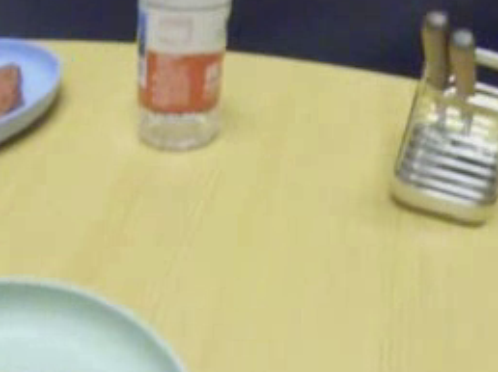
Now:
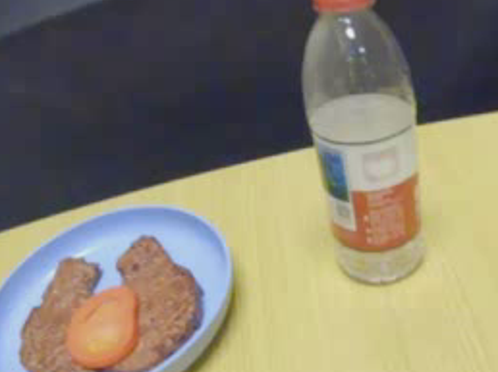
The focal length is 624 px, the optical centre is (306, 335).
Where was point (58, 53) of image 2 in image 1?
out of view
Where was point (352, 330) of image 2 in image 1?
[104, 173]
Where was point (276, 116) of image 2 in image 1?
hidden
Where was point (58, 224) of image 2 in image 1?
out of view
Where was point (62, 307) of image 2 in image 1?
out of view
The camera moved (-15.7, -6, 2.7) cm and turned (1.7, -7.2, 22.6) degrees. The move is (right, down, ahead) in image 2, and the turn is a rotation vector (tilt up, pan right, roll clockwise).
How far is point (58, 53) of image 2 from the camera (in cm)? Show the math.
In image 1: out of view, so can't triangulate
Depth ~ 54.4 cm
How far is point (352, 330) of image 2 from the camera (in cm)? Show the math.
In image 1: (104, 173)
Lens distortion: too large to triangulate
Depth ~ 39.9 cm
